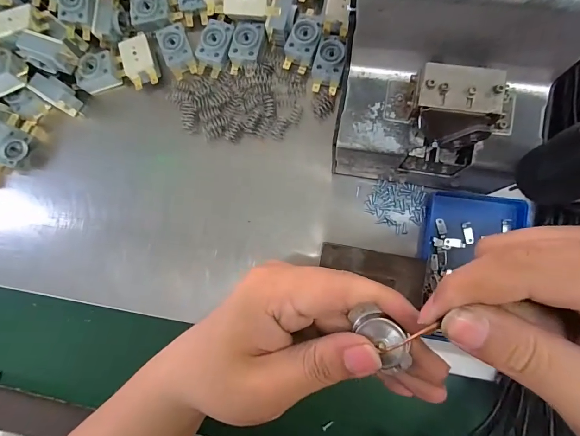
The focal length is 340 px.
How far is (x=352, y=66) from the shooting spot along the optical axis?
0.718 ft

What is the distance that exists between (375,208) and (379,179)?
25mm

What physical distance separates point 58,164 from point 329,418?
35.9 cm

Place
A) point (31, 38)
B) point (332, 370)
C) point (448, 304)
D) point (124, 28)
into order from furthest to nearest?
point (124, 28) → point (31, 38) → point (332, 370) → point (448, 304)

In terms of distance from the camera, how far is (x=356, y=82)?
21.7 centimetres

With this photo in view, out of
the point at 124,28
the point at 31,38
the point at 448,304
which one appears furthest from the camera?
the point at 124,28

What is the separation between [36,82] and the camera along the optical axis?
0.31m

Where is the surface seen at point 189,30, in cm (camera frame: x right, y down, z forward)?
(-9.8, -18.3, 33.2)

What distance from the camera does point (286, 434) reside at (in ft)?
0.98

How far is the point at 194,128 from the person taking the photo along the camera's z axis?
0.31m

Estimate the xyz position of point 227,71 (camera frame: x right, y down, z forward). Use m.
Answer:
(-0.058, -0.135, 0.311)

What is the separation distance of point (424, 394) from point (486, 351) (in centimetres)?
4.7

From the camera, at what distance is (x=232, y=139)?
11.93 inches

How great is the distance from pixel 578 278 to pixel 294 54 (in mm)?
263

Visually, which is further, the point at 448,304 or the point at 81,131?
the point at 81,131

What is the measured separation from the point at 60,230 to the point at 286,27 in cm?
30.7

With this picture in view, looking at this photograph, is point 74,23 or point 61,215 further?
point 61,215

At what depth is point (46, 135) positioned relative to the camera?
34.3cm

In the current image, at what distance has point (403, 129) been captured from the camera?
21.0cm

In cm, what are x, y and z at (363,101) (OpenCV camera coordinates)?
(4.7, -7.4, 21.5)

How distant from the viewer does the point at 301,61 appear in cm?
29.8

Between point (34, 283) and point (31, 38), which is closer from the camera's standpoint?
point (31, 38)

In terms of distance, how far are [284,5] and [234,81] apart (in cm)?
7.6
